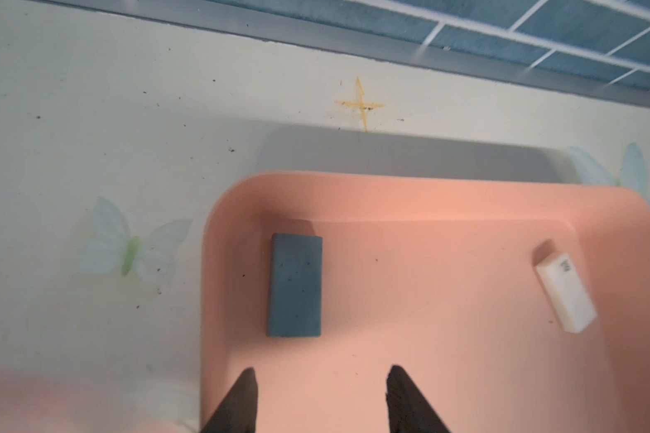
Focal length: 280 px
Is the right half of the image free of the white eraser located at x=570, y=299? no
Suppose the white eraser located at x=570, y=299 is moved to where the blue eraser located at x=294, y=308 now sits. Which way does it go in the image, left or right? left
